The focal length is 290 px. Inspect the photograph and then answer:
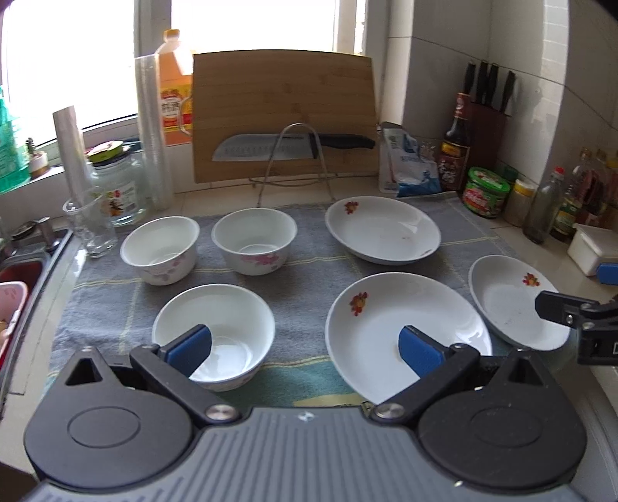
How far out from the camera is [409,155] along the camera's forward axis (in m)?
0.570

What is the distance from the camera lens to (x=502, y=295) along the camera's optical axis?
0.347m

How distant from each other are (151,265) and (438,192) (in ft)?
1.845

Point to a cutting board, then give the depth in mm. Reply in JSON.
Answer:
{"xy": [284, 112], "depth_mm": 470}

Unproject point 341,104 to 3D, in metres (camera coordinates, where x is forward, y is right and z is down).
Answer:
(0.491, 0.066, -0.287)

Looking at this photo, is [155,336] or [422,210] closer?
[155,336]

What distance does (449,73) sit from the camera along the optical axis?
0.527m

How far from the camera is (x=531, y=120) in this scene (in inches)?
17.81

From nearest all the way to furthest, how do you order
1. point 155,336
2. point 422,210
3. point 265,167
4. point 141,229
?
1. point 155,336
2. point 141,229
3. point 265,167
4. point 422,210

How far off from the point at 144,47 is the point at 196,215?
445 mm

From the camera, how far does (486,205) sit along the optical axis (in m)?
0.526

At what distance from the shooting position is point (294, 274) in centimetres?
38.1

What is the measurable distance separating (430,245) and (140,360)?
41.3 centimetres

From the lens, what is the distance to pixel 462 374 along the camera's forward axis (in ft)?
0.245

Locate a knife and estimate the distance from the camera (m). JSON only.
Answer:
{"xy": [286, 147], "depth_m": 0.483}

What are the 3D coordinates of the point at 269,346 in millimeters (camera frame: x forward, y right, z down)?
(233, -31, 75)

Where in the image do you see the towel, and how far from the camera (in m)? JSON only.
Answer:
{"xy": [309, 278], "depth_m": 0.376}

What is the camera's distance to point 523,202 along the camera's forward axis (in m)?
0.496

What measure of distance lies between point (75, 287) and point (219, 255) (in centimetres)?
24.0
